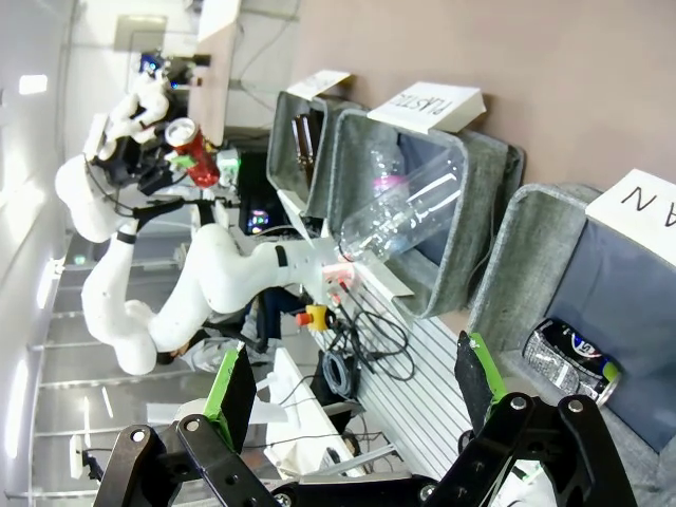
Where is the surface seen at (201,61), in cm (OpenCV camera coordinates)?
(-71.3, -99.8, 165.7)

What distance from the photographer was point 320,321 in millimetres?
1046

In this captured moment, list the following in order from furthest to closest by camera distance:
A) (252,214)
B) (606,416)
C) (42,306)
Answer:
(42,306) > (252,214) > (606,416)

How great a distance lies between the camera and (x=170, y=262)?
4245 millimetres

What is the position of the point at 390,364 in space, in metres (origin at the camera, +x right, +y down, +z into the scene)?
(0.109, 0.242, 0.863)

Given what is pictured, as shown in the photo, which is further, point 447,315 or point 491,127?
point 447,315

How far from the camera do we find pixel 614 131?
0.964 feet

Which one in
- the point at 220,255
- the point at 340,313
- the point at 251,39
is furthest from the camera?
the point at 251,39

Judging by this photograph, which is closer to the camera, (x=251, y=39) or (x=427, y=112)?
(x=427, y=112)

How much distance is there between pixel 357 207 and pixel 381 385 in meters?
0.471

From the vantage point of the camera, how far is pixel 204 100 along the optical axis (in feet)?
5.764

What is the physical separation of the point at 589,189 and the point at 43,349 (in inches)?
148.10

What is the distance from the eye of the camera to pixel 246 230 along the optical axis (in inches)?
99.20

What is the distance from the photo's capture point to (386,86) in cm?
59.1

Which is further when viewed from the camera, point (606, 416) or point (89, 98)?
point (89, 98)

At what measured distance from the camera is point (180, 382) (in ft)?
9.641

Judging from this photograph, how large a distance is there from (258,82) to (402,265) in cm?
171.1

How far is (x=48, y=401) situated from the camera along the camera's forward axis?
87.69 inches

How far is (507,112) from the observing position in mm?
404

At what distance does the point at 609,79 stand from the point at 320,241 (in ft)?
2.379

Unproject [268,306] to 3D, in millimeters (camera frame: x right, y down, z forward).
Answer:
(-441, 273, 2231)

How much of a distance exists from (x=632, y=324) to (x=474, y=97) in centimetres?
30.2

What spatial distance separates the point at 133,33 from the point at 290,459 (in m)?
4.428
